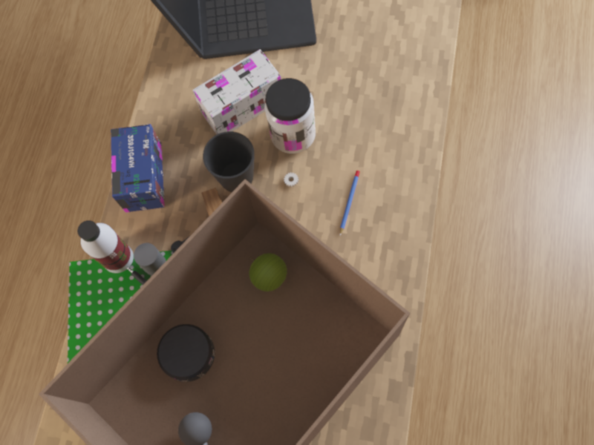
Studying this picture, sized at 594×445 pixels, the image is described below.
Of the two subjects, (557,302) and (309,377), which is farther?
(557,302)

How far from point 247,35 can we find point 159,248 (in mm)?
429

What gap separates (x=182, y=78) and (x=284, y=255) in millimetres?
394

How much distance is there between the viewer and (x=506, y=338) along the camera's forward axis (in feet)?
5.953

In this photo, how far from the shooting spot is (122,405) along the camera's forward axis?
3.362 feet

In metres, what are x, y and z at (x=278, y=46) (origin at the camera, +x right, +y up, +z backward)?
(-0.033, 0.323, -1.219)

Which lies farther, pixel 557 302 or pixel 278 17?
pixel 557 302

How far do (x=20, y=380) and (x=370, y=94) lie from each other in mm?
1305

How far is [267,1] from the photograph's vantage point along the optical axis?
1253mm

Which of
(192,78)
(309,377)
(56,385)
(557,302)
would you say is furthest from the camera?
(557,302)

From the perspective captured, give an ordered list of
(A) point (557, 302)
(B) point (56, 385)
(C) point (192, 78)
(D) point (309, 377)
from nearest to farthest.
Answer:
(B) point (56, 385) < (D) point (309, 377) < (C) point (192, 78) < (A) point (557, 302)

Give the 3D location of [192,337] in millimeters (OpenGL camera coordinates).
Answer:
(-160, -177, -1018)

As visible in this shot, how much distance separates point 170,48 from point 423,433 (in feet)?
3.808

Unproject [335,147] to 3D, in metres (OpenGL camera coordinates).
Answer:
(0.066, 0.131, -1.156)

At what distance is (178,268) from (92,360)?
0.174m

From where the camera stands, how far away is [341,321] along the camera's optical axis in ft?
3.441

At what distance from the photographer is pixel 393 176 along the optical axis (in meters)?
1.131

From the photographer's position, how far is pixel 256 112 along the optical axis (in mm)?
1172

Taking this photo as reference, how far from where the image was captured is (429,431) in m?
1.745

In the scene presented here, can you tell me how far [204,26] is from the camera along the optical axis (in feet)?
4.077

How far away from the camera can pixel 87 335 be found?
106.8 cm

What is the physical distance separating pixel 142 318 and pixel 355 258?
1.146 feet

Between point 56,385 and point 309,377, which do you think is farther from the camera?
point 309,377
